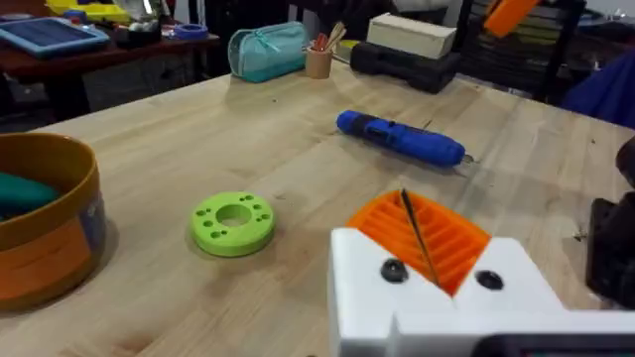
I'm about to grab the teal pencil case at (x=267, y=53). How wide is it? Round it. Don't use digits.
four inches
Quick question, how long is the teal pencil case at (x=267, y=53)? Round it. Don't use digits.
seven inches
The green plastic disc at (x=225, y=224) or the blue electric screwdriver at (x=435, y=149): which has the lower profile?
the green plastic disc
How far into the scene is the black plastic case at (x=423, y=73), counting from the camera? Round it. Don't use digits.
thirty-two inches
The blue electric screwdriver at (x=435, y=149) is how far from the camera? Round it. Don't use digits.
twenty-one inches
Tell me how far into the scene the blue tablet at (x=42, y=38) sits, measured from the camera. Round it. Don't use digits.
thirty-six inches
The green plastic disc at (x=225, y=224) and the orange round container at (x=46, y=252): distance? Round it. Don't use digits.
seven inches
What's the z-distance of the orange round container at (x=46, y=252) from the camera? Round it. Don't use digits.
eleven inches
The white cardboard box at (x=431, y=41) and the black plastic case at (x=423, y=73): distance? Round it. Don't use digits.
three inches
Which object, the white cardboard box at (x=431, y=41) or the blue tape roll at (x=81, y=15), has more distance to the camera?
the blue tape roll
